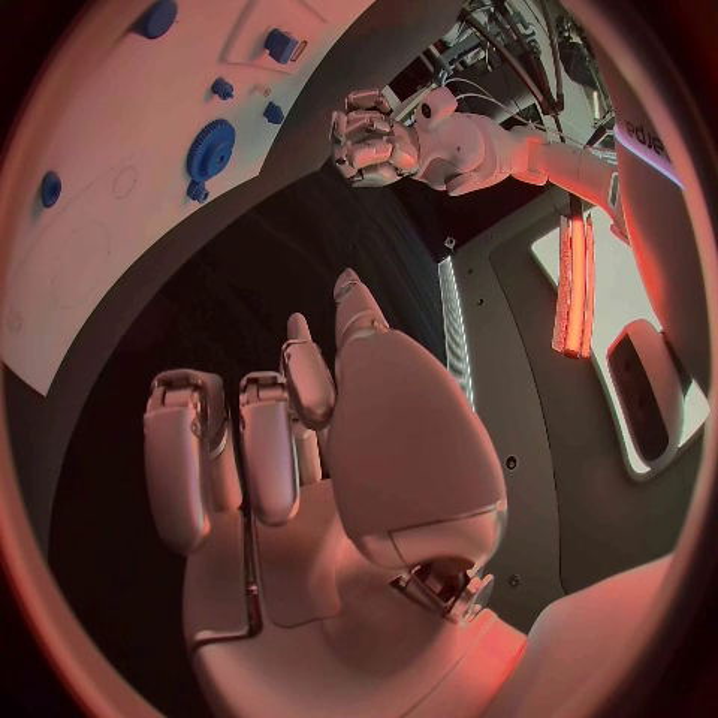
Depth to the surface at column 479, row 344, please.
1.69 m.
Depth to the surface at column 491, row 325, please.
1.70 m.
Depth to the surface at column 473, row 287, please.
2.12 m.
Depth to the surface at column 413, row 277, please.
1.87 m.
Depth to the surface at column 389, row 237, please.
1.72 m.
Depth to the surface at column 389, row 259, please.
1.54 m.
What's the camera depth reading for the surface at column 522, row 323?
1.45 m.
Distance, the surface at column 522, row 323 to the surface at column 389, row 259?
1.32 m.
